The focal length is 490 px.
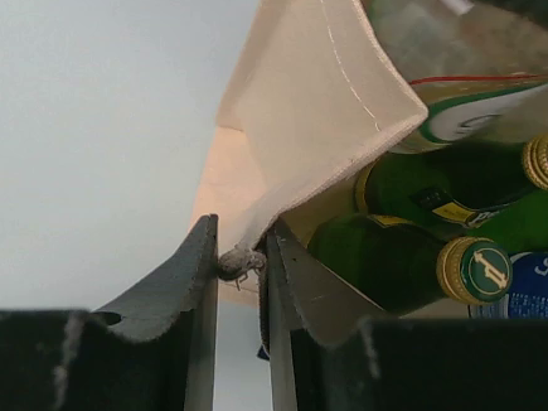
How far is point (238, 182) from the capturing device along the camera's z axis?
36.5 cm

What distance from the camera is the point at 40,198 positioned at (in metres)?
0.343

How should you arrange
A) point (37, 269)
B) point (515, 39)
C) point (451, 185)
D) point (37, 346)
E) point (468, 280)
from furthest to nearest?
point (37, 269)
point (451, 185)
point (468, 280)
point (515, 39)
point (37, 346)

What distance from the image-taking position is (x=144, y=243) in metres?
0.356

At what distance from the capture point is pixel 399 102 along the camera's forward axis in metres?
0.144

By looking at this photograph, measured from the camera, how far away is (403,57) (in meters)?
0.160

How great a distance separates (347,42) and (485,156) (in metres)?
0.141

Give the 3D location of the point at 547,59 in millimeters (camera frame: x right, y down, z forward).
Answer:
(77, -41, 140)

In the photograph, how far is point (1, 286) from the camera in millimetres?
331

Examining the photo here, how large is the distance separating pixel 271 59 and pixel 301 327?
0.166m

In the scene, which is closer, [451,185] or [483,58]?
[483,58]

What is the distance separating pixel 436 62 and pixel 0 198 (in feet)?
1.007

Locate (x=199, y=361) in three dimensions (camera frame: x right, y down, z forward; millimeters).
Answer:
(-12, 24, 79)

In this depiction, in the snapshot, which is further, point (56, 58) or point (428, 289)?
point (56, 58)

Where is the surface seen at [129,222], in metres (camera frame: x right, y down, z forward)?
(-0.106, 0.012, 0.355)

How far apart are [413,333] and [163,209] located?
0.340 metres

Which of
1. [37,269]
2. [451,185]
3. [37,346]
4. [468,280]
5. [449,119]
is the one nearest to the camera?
[37,346]

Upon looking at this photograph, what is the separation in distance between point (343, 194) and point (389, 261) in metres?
0.136

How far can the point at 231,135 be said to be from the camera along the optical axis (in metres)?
0.373

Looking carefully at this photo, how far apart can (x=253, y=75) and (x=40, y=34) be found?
20.8 centimetres

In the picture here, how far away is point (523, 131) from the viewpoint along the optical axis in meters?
0.288

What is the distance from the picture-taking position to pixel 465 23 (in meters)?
0.137
